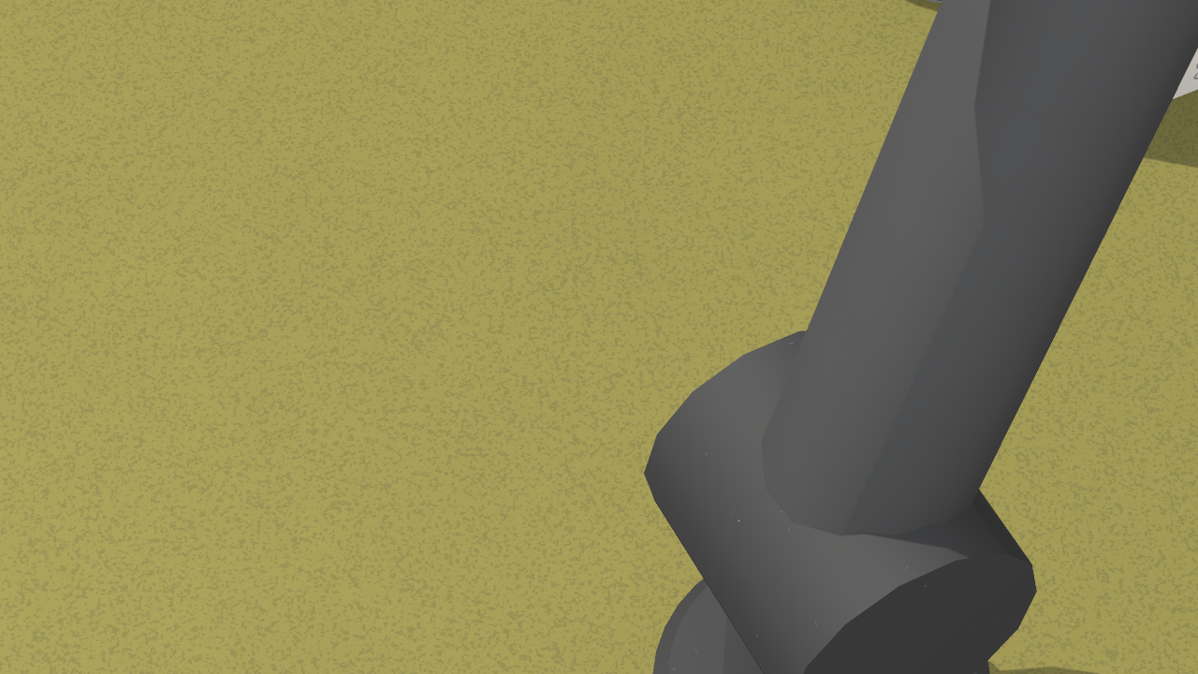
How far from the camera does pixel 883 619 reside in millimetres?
696

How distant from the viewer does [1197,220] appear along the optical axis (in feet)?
3.011

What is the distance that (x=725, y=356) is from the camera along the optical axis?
0.890 metres

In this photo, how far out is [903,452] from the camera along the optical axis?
676mm

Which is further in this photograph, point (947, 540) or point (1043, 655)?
point (1043, 655)

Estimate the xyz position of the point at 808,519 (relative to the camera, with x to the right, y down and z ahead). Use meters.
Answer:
(0.047, 0.041, 0.700)

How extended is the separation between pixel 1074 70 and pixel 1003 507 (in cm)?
28.2

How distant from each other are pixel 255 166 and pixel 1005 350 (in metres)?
0.339

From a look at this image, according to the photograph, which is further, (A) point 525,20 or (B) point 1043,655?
(A) point 525,20

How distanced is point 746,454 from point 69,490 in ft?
0.769

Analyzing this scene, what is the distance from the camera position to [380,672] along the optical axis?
0.830m

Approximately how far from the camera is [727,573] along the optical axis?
71.8 cm

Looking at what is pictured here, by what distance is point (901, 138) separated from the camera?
63.6 centimetres

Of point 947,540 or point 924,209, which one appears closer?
point 924,209

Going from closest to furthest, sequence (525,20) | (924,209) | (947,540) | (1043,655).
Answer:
(924,209)
(947,540)
(1043,655)
(525,20)

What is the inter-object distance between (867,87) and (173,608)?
0.268 metres

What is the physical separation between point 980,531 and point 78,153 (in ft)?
1.146

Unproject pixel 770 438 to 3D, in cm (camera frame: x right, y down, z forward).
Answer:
(3.9, 2.3, 70.8)

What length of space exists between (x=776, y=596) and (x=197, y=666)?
19.6 centimetres

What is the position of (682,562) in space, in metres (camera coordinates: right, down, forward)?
(0.023, 0.061, 0.850)

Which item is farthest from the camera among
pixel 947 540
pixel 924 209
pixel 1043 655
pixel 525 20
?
pixel 525 20

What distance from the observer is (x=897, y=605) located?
2.279 feet

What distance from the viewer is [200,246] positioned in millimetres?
914
